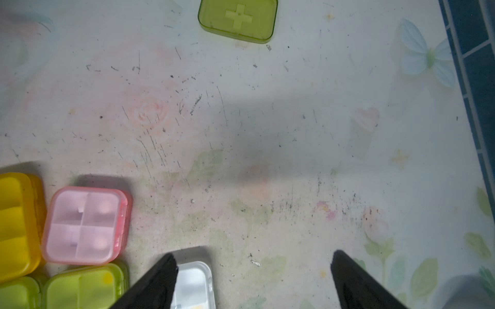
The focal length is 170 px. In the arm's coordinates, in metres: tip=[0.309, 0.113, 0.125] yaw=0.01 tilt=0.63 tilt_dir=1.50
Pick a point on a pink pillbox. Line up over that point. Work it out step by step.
Pink pillbox: at (84, 224)
Spot straight below the gripper: (244, 220)
Error right in the picture ≈ -0.166 m
Error up in the picture ≈ 0.001 m
Picture right, in the arm's axes = (cos(yaw), sin(yaw)) = (cos(0.01), sin(0.01)) = (1.000, 0.010)
Picture up, in the arm's axes = (-sin(yaw), cos(yaw)) = (-0.010, 1.000)
Move = error right × picture right + error up × picture up = -0.166 × (1.000, 0.010) + 0.001 × (-0.010, 1.000) = (-0.166, -0.001) m
New position = tip + move = (0.309, 0.113) + (-0.166, -0.001) = (0.143, 0.112) m
Distance to move = √((-0.166)² + (-0.001)²) = 0.166 m
Lined up before moving (within 0.02 m)? 0.166 ≥ 0.02, so no
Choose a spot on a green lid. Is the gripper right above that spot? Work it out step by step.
Green lid: at (238, 19)
Spot straight below the gripper: (244, 220)
Error right in the picture ≈ -0.011 m
Error up in the picture ≈ 0.250 m
Picture right, in the arm's axes = (cos(yaw), sin(yaw)) = (cos(0.01), sin(0.01)) = (1.000, 0.010)
Picture up, in the arm's axes = (-sin(yaw), cos(yaw)) = (-0.010, 1.000)
Move = error right × picture right + error up × picture up = -0.011 × (1.000, 0.010) + 0.250 × (-0.010, 1.000) = (-0.013, 0.250) m
New position = tip + move = (0.309, 0.113) + (-0.013, 0.250) = (0.296, 0.363) m
Distance to move = √((-0.013)² + 0.250²) = 0.250 m
Lined up (within 0.02 m)? 0.250 ≥ 0.02, so no
